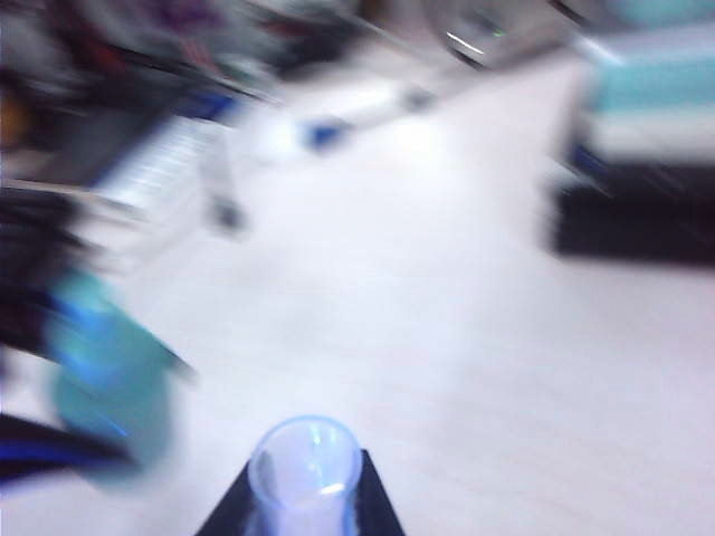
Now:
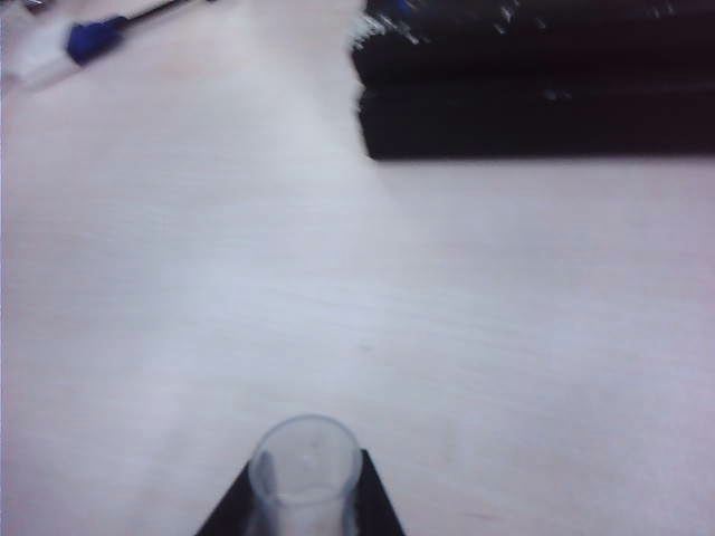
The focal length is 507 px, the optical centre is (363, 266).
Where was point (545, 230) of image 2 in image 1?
[697, 335]
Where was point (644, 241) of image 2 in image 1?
out of view
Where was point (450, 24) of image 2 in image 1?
[635, 186]
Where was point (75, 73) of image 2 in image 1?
[307, 159]
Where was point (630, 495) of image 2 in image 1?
out of view
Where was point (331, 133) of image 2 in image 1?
[522, 236]
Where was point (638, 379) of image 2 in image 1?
out of view
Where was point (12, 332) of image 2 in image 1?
[295, 354]
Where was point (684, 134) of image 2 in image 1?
out of view
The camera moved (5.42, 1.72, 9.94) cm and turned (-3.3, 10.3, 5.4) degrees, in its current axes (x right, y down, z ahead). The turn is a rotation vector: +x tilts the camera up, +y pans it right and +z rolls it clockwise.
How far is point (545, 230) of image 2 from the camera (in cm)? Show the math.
Same point in image 1: (697, 335)
Lens distortion: small
With the camera's turn undone = (697, 335) rotated by (3.3, -10.3, -5.4) degrees = (581, 276)
Parallax in y = 276 − 230 = 46 px
Pixels from centre = 276 − 266 = 10 px
Depth = (focal length × move down − pixels from centre × move ahead) / parallax = (507 × 1.72 − 10 × 9.94) / 46 = (872.04 − 99.4) / 46 = 772.64 / 46 = 16.8 cm
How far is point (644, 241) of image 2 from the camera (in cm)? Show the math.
Same point in image 1: out of view, so can't triangulate
Depth by eye ≈ 15.9 cm
